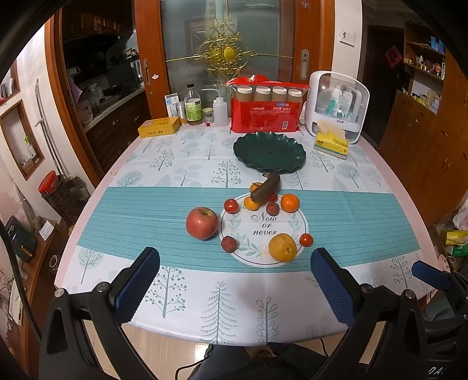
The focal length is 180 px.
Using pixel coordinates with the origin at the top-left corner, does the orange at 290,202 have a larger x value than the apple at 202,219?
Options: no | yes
yes
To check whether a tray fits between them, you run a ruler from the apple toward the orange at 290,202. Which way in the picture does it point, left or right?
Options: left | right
right
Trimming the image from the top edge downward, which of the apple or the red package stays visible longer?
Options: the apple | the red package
the apple
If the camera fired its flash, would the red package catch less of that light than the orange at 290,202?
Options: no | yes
yes
